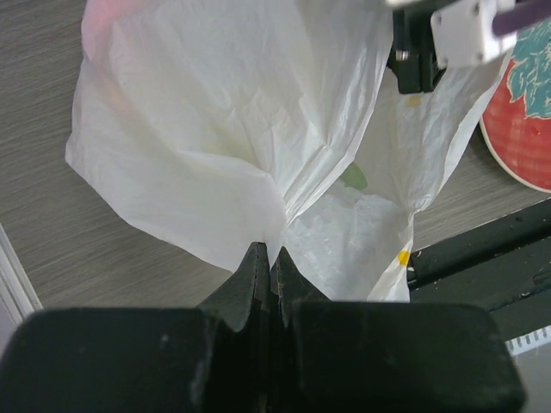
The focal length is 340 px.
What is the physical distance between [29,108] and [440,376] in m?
0.424

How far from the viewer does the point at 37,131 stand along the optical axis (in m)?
0.342

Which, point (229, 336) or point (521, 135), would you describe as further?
point (521, 135)

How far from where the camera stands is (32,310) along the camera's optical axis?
367 millimetres

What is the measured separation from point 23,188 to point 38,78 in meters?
0.113

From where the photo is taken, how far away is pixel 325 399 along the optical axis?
2.9cm

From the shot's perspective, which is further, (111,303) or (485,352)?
(111,303)

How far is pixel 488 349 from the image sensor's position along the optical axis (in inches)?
1.24

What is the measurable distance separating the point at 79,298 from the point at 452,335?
0.415 metres

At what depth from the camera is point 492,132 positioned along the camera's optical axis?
0.349m

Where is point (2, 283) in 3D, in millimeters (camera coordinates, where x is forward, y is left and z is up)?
(373, 306, -84)

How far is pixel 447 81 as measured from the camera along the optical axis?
0.231 m

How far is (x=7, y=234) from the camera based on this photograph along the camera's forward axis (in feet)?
1.158

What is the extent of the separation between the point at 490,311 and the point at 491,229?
97 mm

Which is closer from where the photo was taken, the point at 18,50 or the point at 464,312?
the point at 464,312

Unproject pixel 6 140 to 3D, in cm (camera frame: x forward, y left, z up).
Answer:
(34.2, 27.6, 6.9)

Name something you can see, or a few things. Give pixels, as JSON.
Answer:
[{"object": "bag", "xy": [215, 146]}]

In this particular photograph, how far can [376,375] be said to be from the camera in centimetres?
3.0
